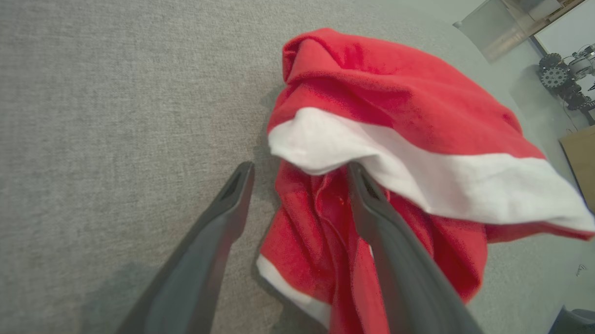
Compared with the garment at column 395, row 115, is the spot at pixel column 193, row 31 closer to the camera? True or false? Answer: false
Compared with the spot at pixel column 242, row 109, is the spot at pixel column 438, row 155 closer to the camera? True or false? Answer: true
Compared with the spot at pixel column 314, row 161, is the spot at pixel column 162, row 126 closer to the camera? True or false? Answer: false
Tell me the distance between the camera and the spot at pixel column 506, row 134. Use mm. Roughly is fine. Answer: 106 mm
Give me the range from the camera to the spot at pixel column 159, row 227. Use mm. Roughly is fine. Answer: 99 mm
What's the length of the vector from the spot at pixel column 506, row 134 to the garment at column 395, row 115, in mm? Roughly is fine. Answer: 57 mm
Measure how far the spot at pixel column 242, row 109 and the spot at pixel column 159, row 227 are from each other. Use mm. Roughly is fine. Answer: 74 mm
